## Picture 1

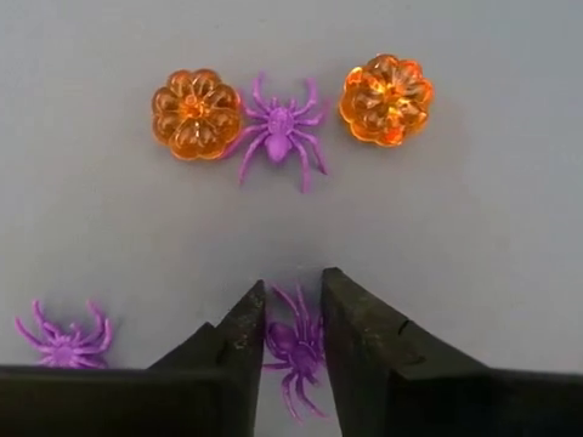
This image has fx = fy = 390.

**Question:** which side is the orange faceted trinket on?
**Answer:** right

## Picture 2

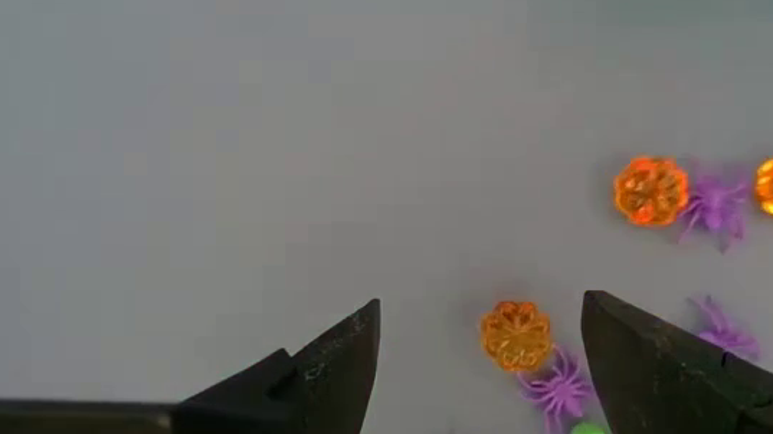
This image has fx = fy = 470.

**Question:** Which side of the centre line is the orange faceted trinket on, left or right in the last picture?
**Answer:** right

